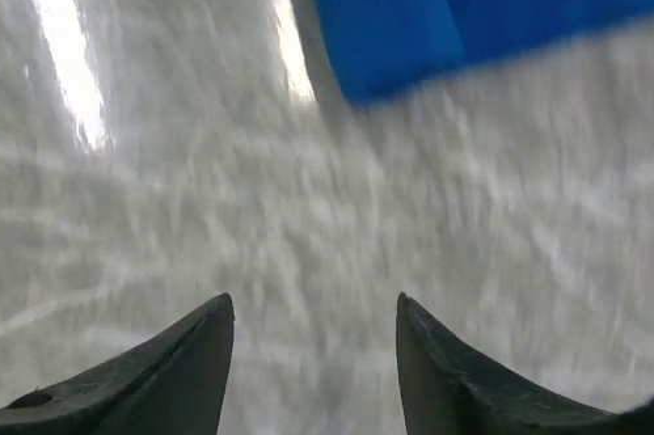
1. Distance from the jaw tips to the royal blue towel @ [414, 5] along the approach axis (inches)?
Approximately 4.9 inches.
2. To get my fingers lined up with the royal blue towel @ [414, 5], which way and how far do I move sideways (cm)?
Maybe 3.8 centimetres right.
